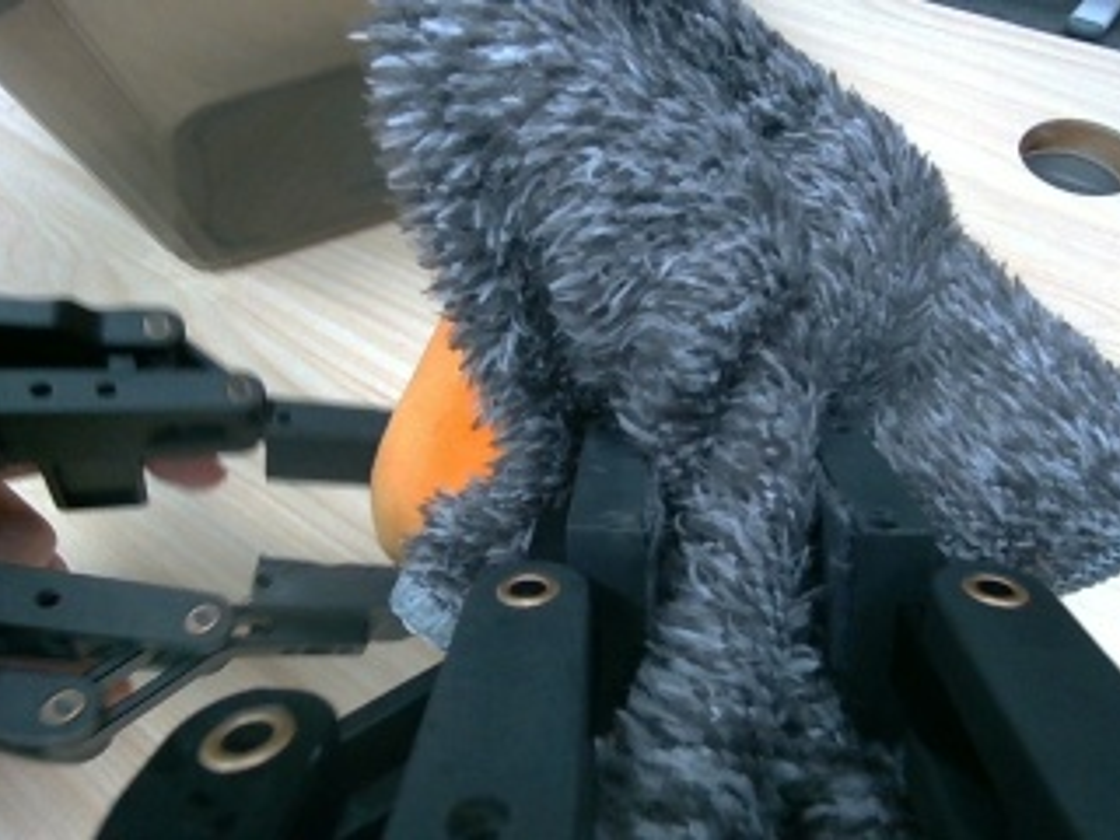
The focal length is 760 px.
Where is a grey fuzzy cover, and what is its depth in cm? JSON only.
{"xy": [719, 281], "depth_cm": 8.6}
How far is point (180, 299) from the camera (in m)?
0.302
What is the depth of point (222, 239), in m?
0.297
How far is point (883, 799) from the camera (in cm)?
7.5
